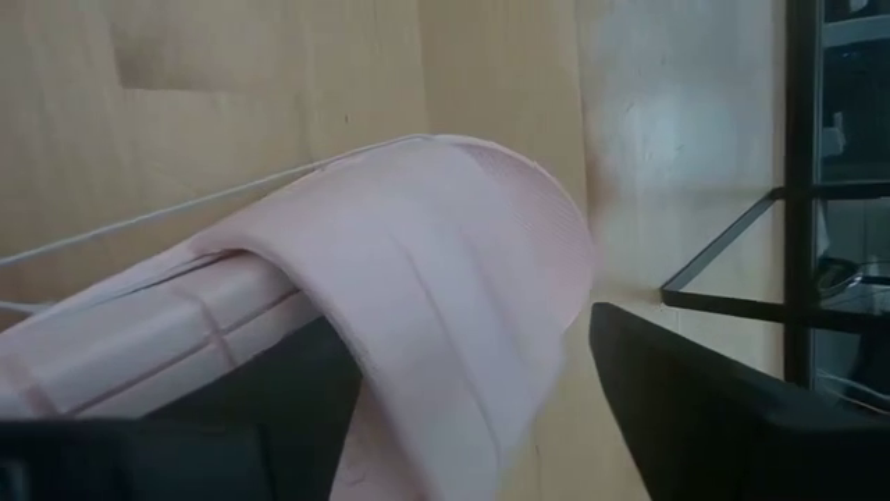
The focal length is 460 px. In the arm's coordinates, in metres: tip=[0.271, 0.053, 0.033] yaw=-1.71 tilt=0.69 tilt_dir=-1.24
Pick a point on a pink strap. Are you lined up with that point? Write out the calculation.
Pink strap: pixel (459, 265)
Spot straight below the gripper: (480, 326)
Gap right in the image ≈ -0.003 m
Gap up in the image ≈ 0.015 m
Image right, in the arm's axes = (cos(yaw), sin(yaw)) = (cos(-1.71), sin(-1.71)) = (-0.139, -0.990)
Image up, in the arm's axes = (-sin(yaw), cos(yaw)) = (0.990, -0.139)
Move = gap right * image right + gap up * image up = -0.003 * (-0.139, -0.990) + 0.015 * (0.990, -0.139) = (0.015, 0.001) m
Goal = tip + move = (0.271, 0.053) + (0.015, 0.001) = (0.286, 0.054) m
Length of the move = sqrt(0.015^2 + 0.001^2) = 0.015 m
Lined up (within 0.02 m)? 0.015 < 0.02, so yes
